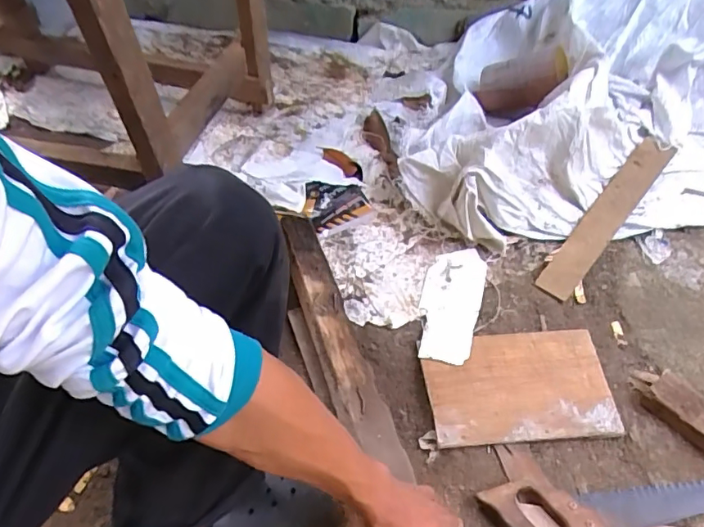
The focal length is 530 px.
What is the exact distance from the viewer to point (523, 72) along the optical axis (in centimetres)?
114.4

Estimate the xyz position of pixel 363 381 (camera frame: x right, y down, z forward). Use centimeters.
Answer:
(1.6, 17.0, 76.0)

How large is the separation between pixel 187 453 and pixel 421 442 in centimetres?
38.2

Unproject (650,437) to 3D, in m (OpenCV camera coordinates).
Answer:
(0.419, 0.244, 0.745)

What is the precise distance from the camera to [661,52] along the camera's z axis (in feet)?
3.772

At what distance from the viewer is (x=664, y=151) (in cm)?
107.4

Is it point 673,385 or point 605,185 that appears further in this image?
point 605,185

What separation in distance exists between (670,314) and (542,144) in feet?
1.162

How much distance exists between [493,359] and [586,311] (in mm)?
201

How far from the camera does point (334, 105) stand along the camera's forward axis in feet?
4.170

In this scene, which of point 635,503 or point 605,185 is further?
point 605,185

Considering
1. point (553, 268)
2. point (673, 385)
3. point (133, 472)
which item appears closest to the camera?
point (133, 472)

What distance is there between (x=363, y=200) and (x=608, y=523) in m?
0.672

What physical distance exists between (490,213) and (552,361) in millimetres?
285

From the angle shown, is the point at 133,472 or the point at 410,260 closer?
the point at 133,472

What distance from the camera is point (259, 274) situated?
0.382 meters

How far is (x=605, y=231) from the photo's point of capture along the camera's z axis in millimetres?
974

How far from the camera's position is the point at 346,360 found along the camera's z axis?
77.1cm

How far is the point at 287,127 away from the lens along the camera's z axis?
1.197 meters

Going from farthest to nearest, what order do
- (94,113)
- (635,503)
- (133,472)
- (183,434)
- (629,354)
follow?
(94,113) > (629,354) > (635,503) > (133,472) > (183,434)

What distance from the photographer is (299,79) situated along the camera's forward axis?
133.8cm

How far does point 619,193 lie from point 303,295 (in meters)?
0.639

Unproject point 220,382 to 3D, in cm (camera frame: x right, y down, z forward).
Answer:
(-8.4, 7.6, 34.1)
